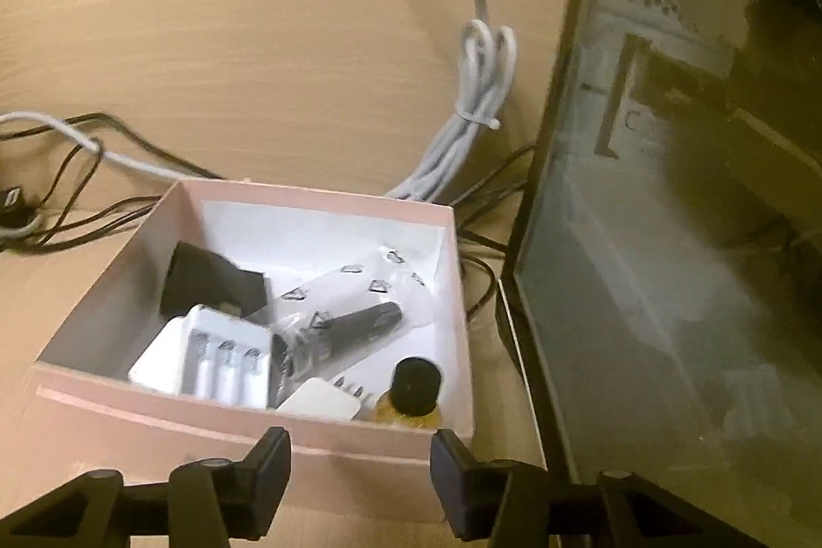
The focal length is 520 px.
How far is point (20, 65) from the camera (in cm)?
33.5
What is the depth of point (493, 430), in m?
0.283
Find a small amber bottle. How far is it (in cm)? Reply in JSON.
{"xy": [409, 402], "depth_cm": 20.1}
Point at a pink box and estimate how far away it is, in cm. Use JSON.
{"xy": [290, 234], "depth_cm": 35.9}
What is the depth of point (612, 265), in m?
0.213
